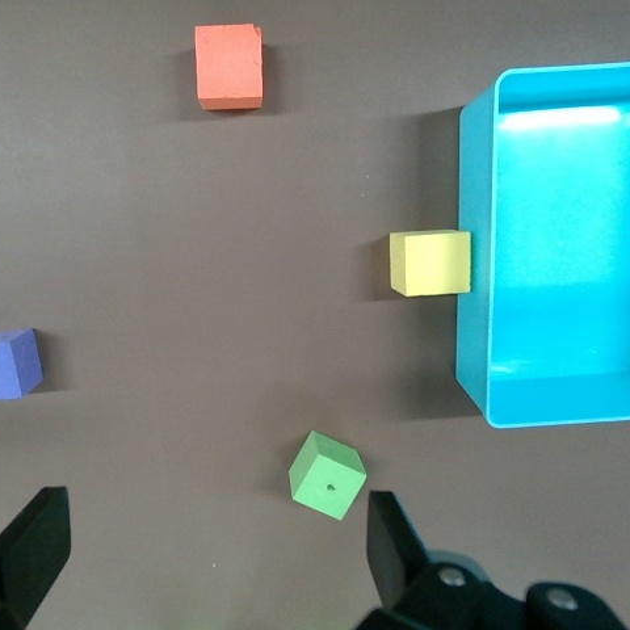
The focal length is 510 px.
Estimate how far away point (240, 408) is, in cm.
58.4
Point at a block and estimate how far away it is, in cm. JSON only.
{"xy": [327, 473], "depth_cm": 53.3}
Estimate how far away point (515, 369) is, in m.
0.571
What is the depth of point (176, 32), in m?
0.499
